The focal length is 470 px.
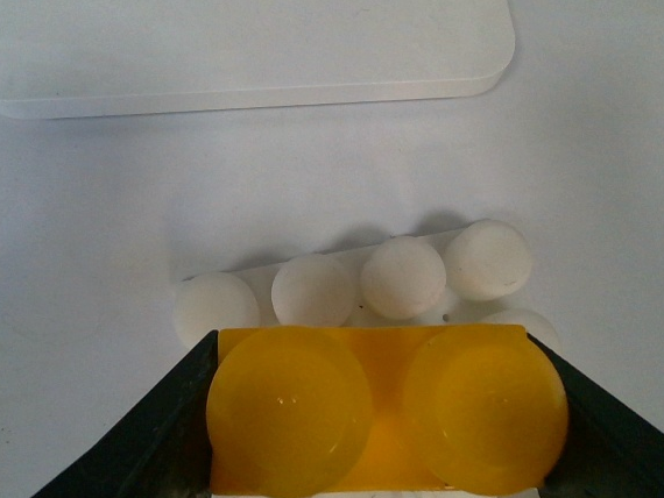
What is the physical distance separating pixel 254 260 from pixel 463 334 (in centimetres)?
10.1

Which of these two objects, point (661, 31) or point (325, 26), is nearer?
point (325, 26)

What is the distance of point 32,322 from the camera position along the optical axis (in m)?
0.150

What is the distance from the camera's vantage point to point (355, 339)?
8.9cm

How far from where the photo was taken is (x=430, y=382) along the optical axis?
7.5 cm

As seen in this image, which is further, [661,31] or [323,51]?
[661,31]

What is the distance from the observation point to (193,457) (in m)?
0.075

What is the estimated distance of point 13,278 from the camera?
0.154 m

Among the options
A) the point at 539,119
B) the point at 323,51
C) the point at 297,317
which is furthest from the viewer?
the point at 539,119

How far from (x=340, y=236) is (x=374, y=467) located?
3.98 inches

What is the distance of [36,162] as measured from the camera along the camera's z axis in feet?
0.549

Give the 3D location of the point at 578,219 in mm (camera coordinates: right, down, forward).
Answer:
(101, -12, 192)

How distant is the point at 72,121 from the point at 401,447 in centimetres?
16.5

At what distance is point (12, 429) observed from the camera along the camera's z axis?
5.51 inches

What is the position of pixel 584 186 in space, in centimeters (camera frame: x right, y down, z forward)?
(10.6, -2.6, 19.7)

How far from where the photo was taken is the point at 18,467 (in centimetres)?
13.7

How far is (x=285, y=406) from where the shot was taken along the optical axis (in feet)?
0.231

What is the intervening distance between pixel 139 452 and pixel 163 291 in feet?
0.330

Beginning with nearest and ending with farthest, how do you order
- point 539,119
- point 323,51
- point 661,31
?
point 323,51 → point 539,119 → point 661,31

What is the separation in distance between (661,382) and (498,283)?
0.274 feet

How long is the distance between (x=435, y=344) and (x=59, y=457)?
0.128 meters

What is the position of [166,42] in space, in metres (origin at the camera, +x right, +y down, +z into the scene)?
(-0.059, -0.074, 0.167)

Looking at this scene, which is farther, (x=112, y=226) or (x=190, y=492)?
(x=112, y=226)
